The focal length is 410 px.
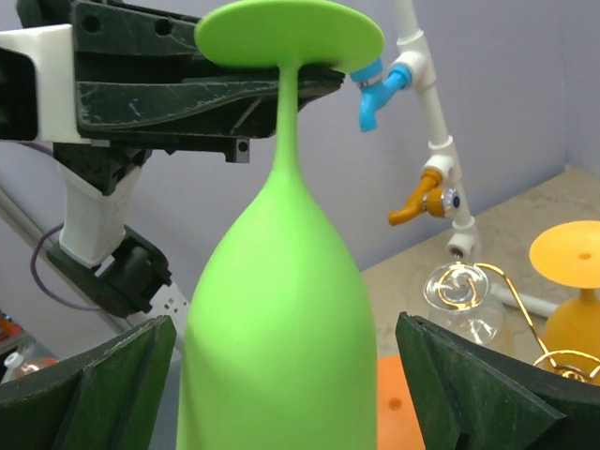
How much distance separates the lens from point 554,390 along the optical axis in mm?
65

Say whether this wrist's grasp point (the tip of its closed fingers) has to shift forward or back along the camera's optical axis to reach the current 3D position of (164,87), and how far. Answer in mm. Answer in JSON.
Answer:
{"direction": "forward", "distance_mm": 42}

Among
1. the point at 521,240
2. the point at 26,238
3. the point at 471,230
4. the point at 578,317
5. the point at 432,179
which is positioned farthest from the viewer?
the point at 521,240

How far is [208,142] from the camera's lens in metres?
0.242

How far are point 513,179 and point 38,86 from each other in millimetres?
921

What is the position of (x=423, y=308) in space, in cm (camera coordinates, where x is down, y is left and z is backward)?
(15.7, -23.0, -76.3)

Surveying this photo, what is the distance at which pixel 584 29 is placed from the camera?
0.715m

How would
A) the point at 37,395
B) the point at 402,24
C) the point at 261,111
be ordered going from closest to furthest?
1. the point at 37,395
2. the point at 261,111
3. the point at 402,24

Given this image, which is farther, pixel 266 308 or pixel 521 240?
pixel 521 240

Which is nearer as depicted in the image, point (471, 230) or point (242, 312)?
point (242, 312)

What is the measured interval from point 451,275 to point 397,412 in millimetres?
128

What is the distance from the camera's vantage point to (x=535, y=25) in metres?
0.749

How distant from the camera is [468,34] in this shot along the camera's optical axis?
734 millimetres

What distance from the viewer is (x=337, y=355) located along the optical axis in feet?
0.421

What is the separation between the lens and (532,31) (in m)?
0.754

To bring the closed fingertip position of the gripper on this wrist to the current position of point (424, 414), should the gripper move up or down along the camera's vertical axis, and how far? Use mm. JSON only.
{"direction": "down", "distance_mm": 21}

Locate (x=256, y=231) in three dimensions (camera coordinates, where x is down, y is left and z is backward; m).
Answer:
(0.002, 0.015, -0.143)

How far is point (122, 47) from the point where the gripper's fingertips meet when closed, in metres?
0.142

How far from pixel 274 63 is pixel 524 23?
2.518ft

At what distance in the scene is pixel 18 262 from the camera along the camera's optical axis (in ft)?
2.876

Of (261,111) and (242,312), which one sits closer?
(242,312)

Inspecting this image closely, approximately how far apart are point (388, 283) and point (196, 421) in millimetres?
754

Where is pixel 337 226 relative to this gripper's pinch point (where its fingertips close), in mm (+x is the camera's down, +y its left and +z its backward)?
(-25, -84, -732)

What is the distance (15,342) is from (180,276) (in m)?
0.880

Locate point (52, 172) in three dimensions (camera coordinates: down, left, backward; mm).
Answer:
(-92, 432, -696)

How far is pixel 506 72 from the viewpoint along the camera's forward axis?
783 mm

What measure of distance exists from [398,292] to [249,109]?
2.228 feet
